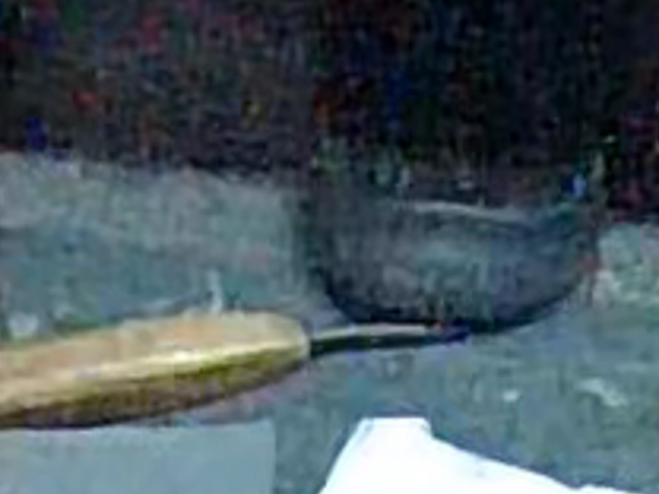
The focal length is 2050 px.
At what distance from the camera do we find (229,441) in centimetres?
55.3

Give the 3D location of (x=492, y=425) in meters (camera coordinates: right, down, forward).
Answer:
(0.044, 0.049, 0.555)

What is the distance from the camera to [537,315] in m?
0.588

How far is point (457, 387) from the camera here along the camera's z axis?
22.33 inches

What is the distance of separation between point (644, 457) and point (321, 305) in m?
0.105

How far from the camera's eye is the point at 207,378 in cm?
56.7

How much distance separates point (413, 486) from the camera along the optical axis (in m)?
0.529

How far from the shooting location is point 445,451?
536mm

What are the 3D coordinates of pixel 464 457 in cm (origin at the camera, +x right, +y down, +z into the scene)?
(3.5, 5.5, 53.4)

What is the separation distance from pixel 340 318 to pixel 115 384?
68mm

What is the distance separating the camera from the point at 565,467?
542 millimetres

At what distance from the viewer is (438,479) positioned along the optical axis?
0.529 m

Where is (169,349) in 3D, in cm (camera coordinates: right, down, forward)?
(-4.4, 2.9, 56.6)

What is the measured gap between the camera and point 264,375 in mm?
571
